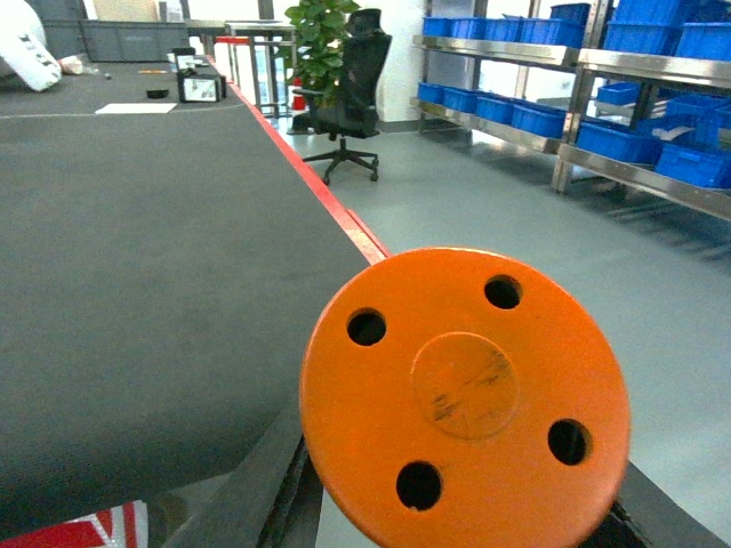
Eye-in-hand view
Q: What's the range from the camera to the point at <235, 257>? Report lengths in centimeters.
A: 62.1 centimeters.
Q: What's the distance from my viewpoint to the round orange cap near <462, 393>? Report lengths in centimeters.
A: 6.4 centimeters.
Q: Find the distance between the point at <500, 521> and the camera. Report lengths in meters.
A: 0.061 meters.
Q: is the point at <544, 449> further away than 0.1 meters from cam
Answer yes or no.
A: No.
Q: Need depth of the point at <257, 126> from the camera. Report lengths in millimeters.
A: 1282 millimeters.
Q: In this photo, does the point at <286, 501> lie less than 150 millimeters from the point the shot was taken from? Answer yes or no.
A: Yes.
